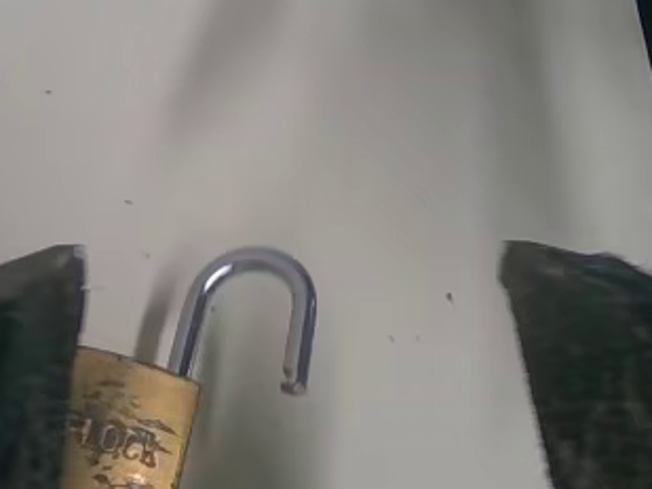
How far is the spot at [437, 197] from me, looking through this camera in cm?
20.0
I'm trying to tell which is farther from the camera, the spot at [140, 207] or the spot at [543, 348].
spot at [140, 207]
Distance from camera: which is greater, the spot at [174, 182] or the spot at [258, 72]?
spot at [258, 72]
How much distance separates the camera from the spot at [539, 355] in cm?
9.8
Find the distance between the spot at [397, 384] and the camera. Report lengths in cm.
15.8
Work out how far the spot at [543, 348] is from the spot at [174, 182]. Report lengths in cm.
8.4
